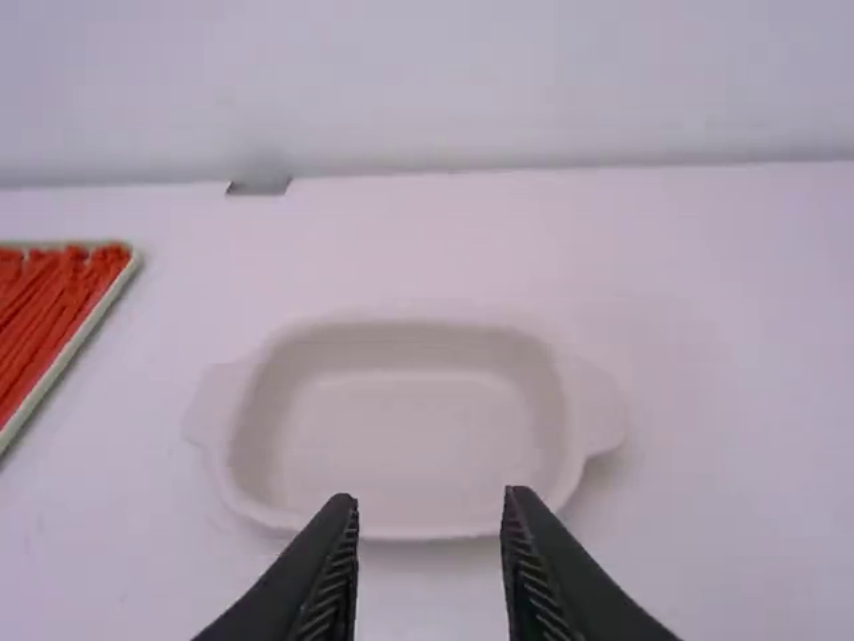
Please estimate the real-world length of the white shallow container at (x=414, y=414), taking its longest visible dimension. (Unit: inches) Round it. 10 inches
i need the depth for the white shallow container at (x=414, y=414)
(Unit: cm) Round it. 33 centimeters
